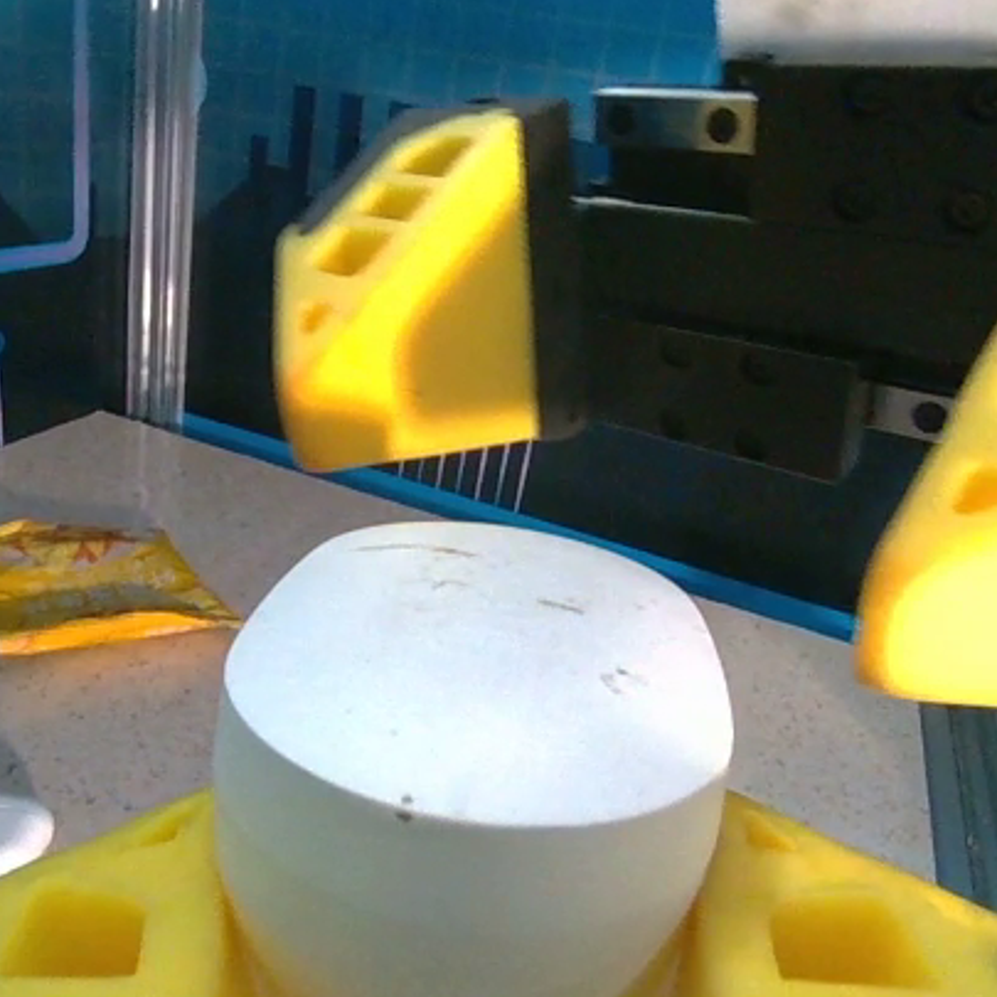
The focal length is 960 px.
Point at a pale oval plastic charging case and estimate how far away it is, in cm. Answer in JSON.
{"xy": [476, 737], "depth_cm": 6.2}
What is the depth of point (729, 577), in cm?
76.3
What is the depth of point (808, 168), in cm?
14.6
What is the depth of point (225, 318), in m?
0.869
